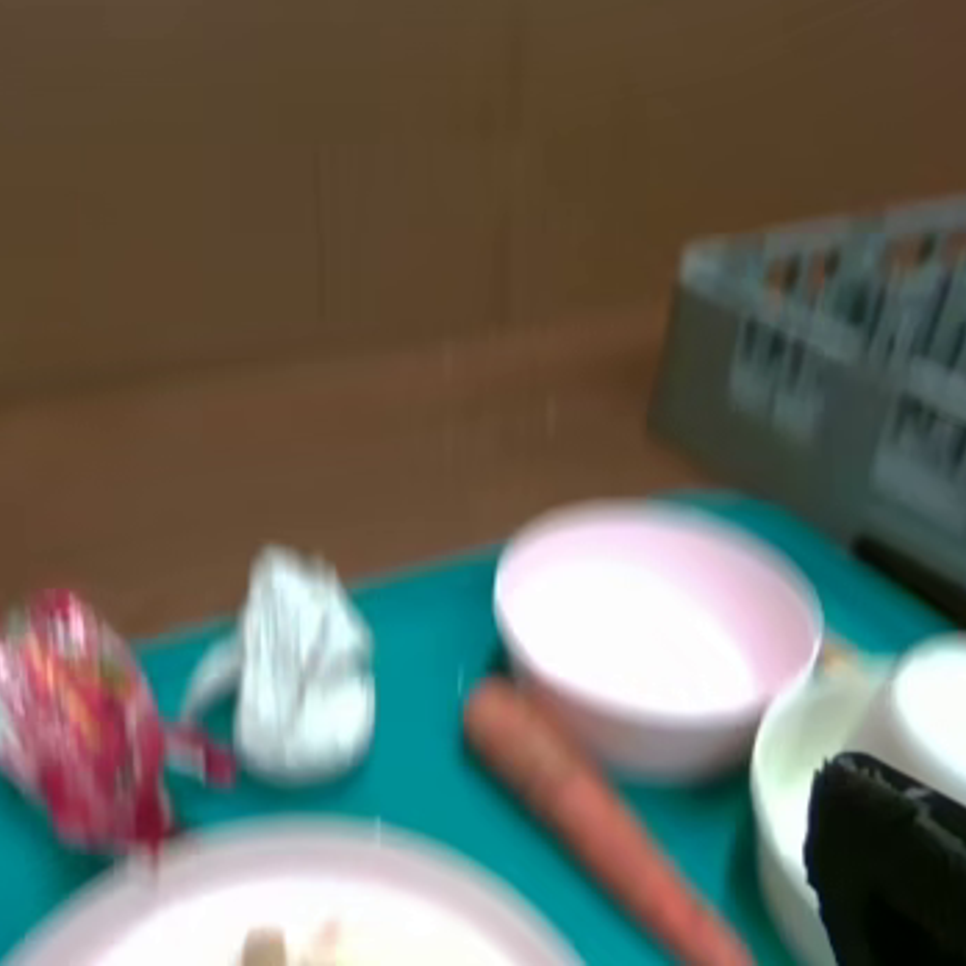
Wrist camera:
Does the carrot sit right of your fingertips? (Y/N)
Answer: Y.
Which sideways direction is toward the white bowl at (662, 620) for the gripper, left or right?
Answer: Right.
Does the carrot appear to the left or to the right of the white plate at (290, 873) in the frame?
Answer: Right.
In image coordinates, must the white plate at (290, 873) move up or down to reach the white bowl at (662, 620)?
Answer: Up.
